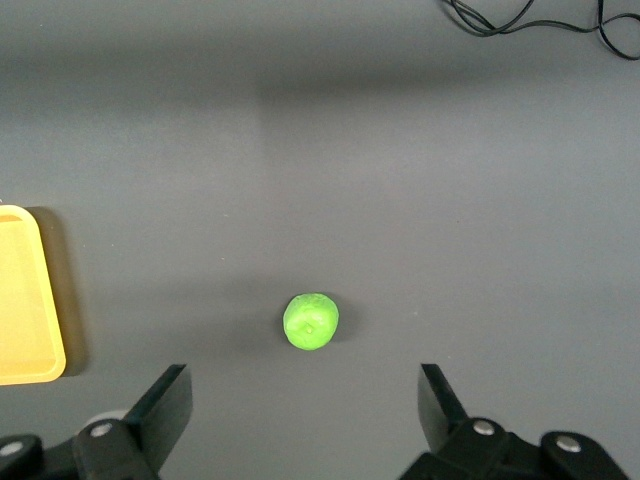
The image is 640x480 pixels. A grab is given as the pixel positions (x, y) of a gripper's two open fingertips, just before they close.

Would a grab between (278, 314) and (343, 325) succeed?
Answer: Yes

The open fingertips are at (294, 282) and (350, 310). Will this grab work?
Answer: No

